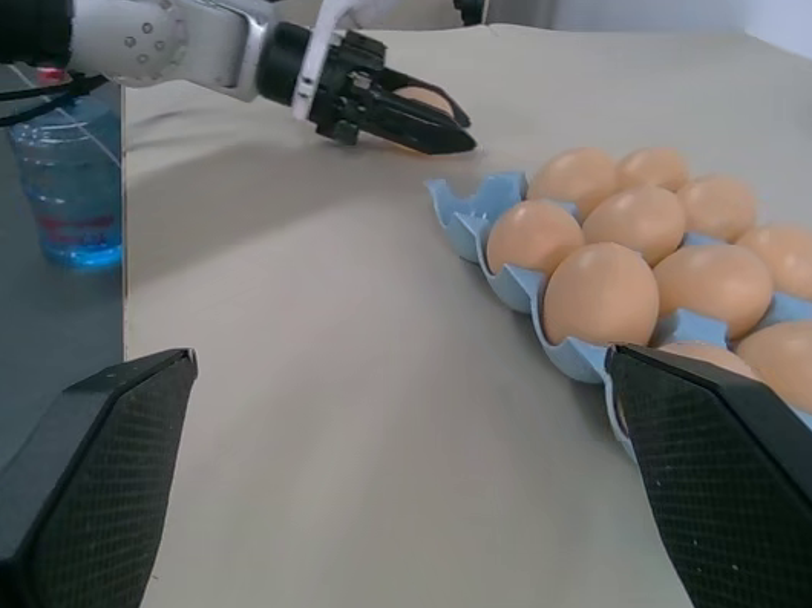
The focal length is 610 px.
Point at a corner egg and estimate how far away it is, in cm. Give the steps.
Pixel: (644, 218)
Edge pixels: (599, 206), (682, 235)
Apparent span = √((682 − 599)² + (235 − 206)²) = 88 px
True span ≈ 3.7 cm
Depth = focal length × true span / apparent span = 610 × 3.7 / 88 = 25.6 cm
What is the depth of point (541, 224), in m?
0.254
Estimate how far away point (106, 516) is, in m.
0.068
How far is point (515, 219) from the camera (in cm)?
25.7
